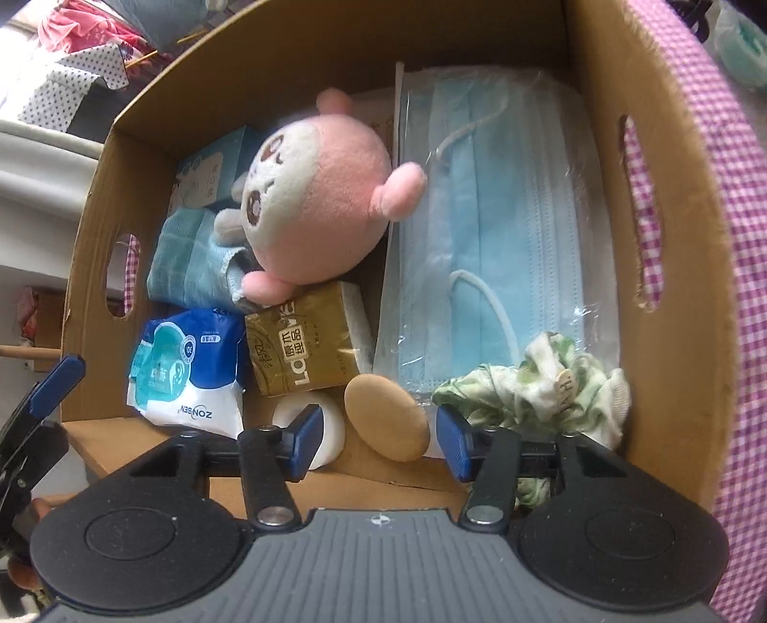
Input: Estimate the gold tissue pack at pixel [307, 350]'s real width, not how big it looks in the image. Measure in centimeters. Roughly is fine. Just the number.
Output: 5
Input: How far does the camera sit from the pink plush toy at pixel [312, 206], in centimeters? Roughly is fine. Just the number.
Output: 15
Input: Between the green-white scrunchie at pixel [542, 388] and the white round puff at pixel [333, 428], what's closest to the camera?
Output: green-white scrunchie
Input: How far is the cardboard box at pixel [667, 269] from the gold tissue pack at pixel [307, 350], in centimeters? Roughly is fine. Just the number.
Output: 17
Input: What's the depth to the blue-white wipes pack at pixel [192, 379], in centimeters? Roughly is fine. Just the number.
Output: 22
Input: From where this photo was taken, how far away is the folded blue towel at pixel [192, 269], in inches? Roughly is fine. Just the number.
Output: 10
